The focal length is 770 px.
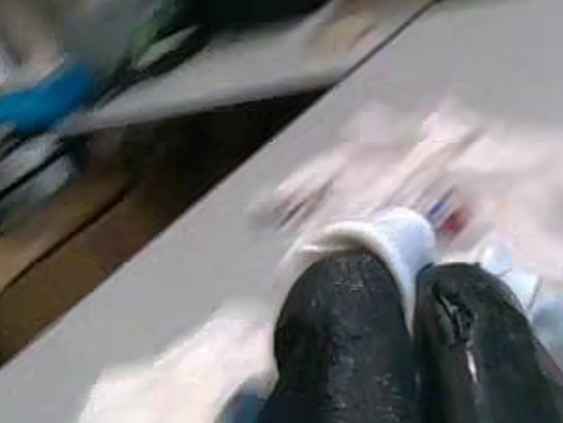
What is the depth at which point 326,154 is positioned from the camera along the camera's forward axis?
0.80m

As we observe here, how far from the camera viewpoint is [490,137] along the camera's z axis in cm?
64.0

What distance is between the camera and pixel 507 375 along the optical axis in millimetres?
66

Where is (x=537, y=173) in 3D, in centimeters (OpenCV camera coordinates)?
(18.0, -2.6, 52.6)

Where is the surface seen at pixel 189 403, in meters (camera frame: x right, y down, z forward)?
(-0.057, 0.121, 0.479)

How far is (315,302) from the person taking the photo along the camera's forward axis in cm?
8.1

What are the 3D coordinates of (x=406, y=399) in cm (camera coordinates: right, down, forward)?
(1.1, 1.7, 6.7)

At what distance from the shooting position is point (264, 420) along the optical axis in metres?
0.07

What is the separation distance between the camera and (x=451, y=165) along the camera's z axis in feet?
2.01

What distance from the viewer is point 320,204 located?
68.3 cm

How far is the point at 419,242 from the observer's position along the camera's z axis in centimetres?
9.6

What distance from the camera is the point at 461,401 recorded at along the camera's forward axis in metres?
0.07
